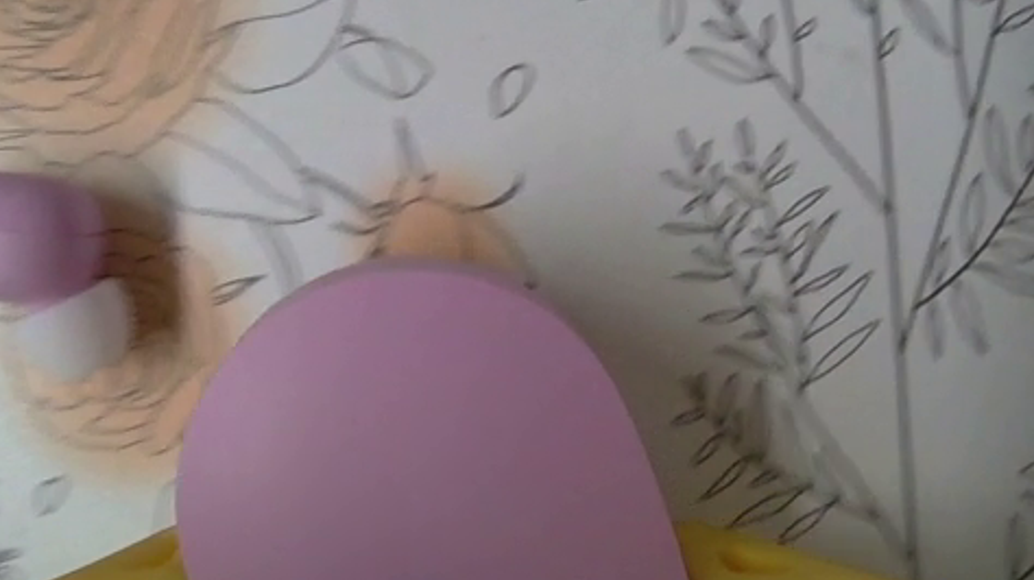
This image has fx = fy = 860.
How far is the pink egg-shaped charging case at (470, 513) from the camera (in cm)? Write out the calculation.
Real size ≈ 4.1 cm
Endpoints: (177, 513), (666, 513)
Apparent size = 666 - 177 = 489 px
Depth = focal length × real size / apparent size = 860 × 4.1 / 489 = 7.2 cm
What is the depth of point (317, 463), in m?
0.071
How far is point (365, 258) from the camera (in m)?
0.098
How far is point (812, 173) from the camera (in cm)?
9.6
